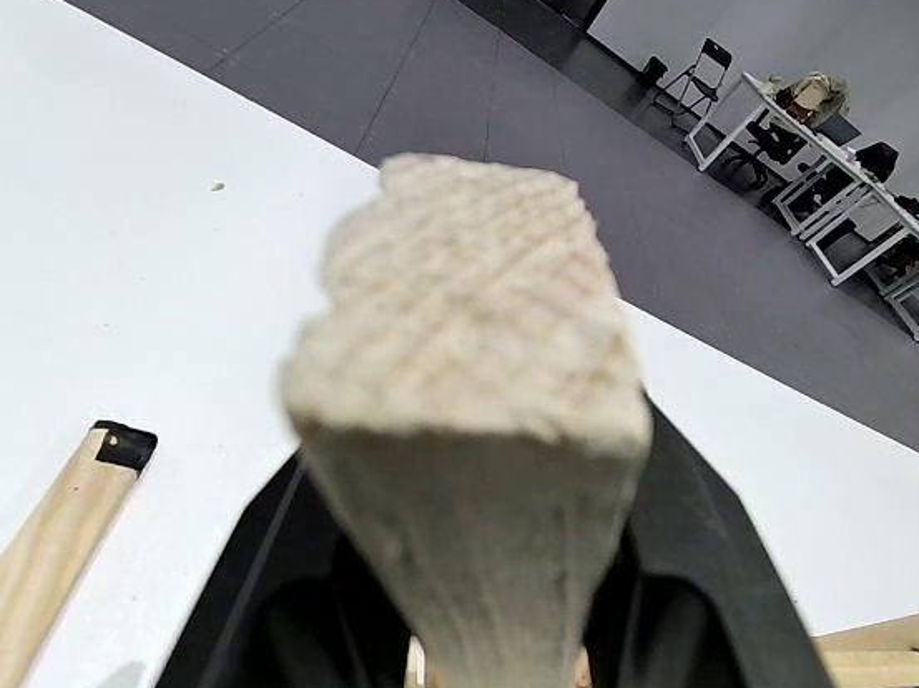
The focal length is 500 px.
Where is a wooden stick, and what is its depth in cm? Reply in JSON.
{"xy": [462, 394], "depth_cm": 4.6}
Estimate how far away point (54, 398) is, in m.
0.204
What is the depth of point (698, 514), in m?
0.062
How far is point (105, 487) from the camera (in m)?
0.188
